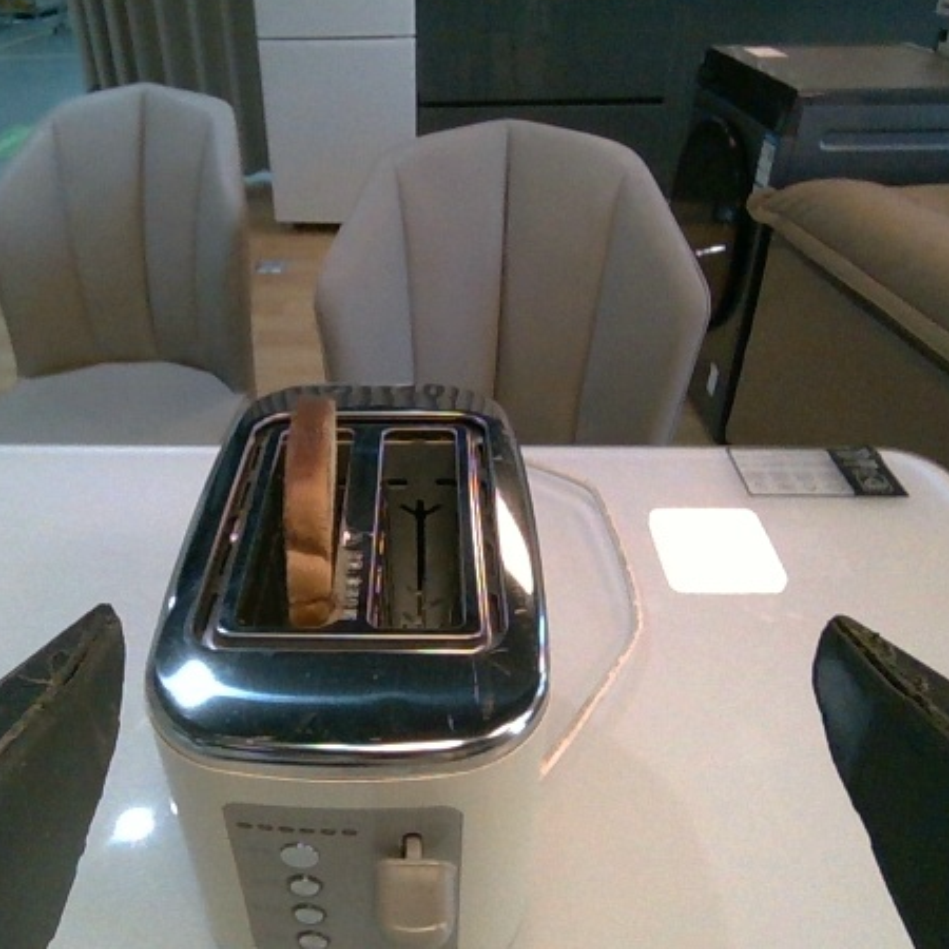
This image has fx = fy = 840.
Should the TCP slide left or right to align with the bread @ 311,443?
Going by the photo, left.
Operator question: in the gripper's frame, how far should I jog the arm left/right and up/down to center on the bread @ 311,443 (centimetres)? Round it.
It's 5 cm left and 10 cm down.
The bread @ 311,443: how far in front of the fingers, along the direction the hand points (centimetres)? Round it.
Around 23 cm to go.
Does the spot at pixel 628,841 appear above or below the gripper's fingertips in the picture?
In the picture, the spot at pixel 628,841 is below the gripper's fingertips.
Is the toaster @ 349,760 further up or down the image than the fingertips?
In the image, the toaster @ 349,760 appears further down.
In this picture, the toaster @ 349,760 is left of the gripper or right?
Left!
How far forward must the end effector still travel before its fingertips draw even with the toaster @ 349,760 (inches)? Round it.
The toaster @ 349,760: 4 in.
